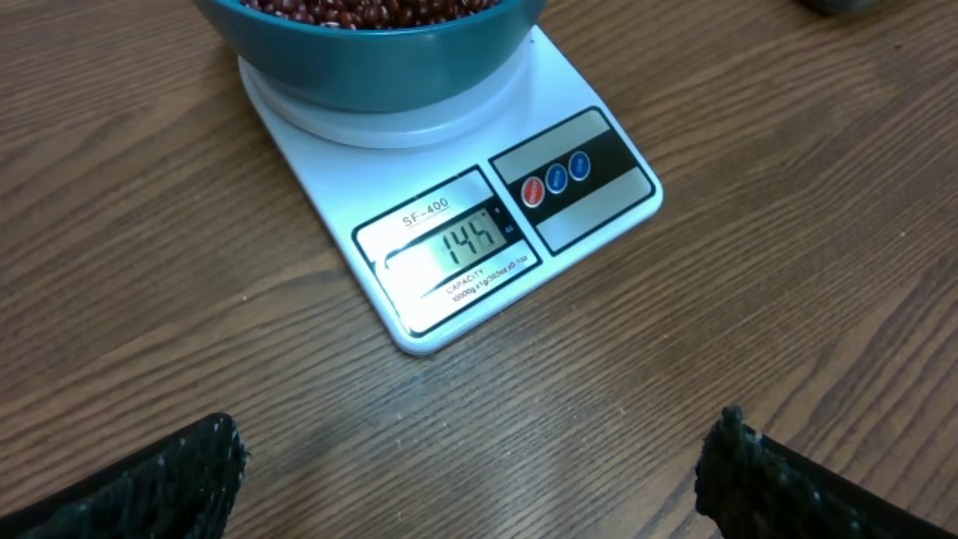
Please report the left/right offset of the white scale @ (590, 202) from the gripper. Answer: Right 53mm
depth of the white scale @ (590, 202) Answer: 235mm
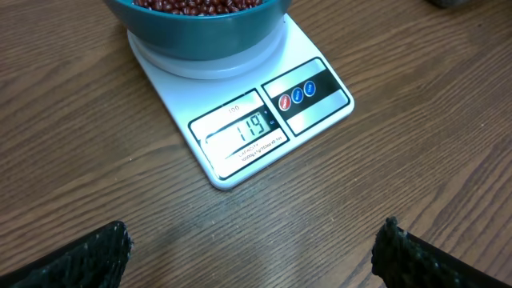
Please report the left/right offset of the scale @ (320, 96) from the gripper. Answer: Right 58mm
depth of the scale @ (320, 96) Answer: 238mm
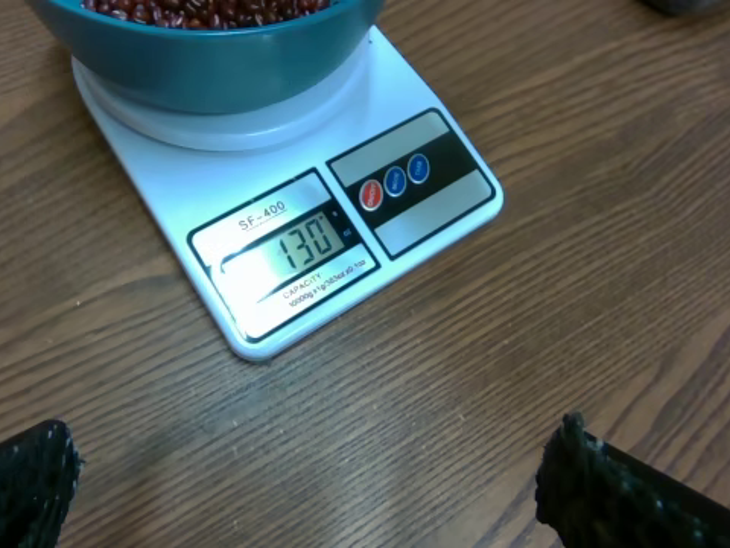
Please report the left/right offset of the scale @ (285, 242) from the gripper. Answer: Left 14mm
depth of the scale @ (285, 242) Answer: 218mm
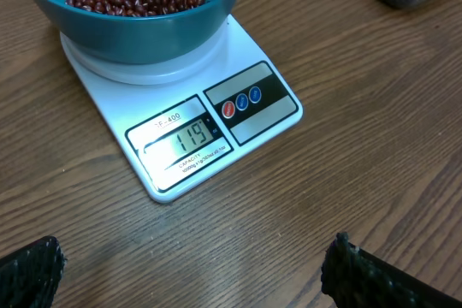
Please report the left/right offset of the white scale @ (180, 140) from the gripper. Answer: Left 14mm
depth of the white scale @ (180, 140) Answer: 217mm
